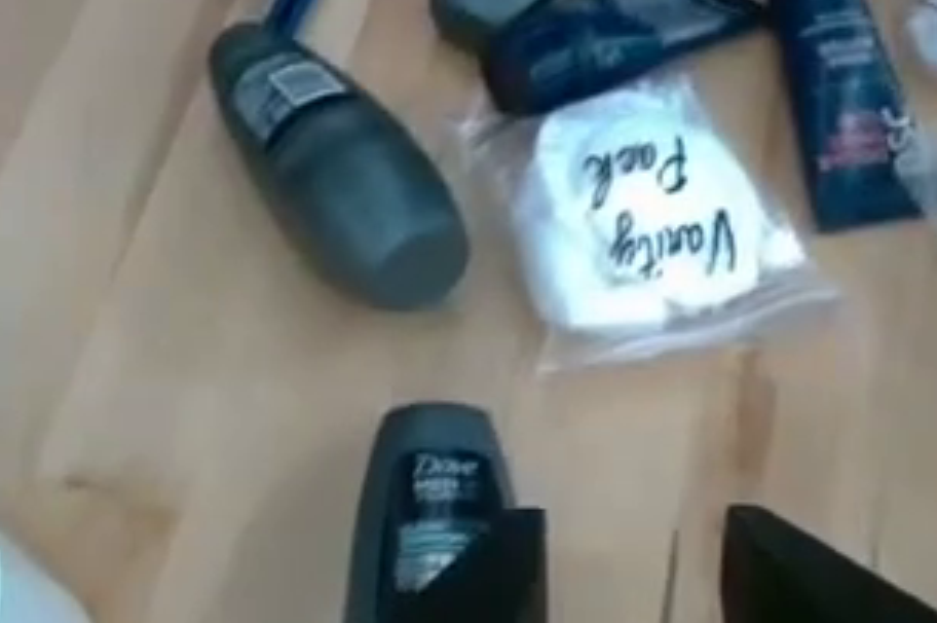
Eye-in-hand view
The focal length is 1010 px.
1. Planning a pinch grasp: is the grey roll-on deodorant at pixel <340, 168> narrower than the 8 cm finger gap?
yep
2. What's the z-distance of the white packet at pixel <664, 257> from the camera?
around 28.6 cm
